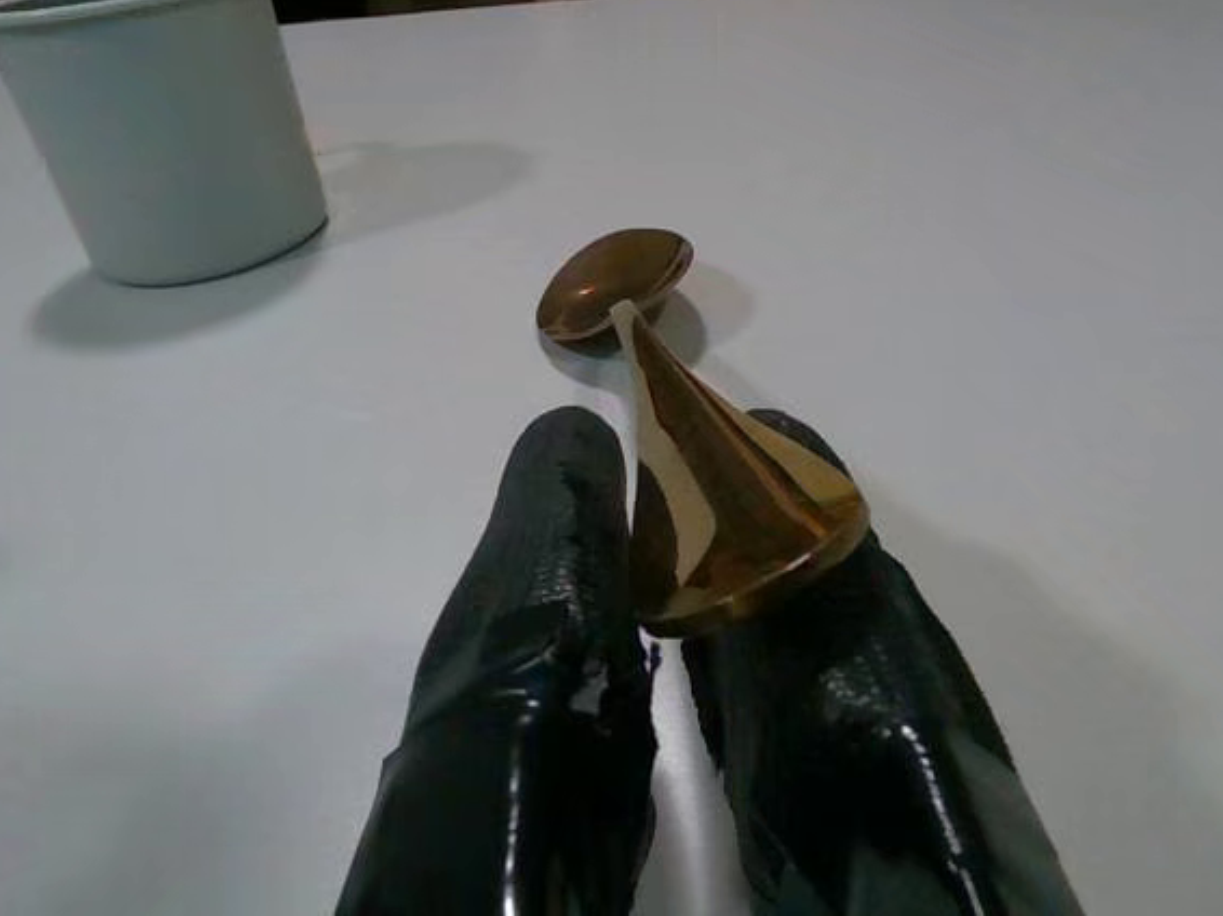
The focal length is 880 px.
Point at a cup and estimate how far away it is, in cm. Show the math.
Location: (150, 83)
Edges: (41, 154), (295, 92)
Size in pixels = √((295 - 41)² + (154 - 92)²) = 261 px
True size ≈ 7.0 cm
Distance from the camera = focal length · true size / size in pixels = 880 · 7.0 / 261 = 23.6 cm
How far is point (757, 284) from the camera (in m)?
0.216
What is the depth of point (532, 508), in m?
0.073
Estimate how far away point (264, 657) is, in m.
0.132
